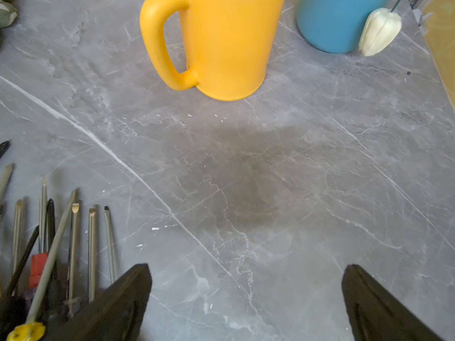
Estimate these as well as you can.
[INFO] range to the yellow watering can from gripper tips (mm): 156
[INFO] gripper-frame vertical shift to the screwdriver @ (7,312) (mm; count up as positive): -68
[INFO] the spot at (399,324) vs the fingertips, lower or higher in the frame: lower
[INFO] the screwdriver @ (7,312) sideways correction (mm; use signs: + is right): -165
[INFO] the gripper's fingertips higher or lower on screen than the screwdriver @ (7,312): higher
